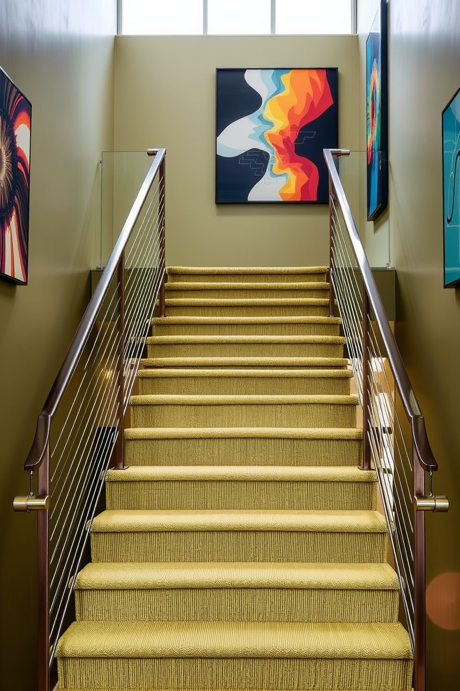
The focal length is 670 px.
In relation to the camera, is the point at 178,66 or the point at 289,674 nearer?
the point at 289,674

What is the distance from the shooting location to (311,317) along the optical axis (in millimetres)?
3981

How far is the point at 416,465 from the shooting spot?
2.03m

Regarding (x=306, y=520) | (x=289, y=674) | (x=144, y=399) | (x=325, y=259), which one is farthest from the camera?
(x=325, y=259)

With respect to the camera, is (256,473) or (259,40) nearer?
(256,473)

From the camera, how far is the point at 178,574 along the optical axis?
2.40 metres

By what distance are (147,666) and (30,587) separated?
3.06 ft

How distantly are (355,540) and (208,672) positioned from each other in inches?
29.7

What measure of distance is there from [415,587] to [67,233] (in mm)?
2465

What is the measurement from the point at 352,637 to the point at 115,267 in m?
1.76

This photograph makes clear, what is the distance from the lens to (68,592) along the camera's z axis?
2.37 m

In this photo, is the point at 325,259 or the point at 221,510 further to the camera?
the point at 325,259

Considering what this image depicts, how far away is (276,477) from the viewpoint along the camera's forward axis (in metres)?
2.77

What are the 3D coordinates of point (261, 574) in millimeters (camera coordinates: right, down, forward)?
(115, 826, 2390)

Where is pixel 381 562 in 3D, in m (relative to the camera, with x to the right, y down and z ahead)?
(0.59, 0.84, 2.56)

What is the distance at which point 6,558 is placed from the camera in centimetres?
257

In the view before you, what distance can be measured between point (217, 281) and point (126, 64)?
2455 millimetres

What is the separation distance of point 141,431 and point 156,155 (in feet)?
6.49

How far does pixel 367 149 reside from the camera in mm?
5125

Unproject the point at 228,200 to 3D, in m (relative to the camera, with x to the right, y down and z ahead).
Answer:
(-0.01, -1.26, 5.81)

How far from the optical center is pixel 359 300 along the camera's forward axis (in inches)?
157

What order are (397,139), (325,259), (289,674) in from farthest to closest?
(325,259), (397,139), (289,674)

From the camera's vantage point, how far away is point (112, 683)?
2.18 meters
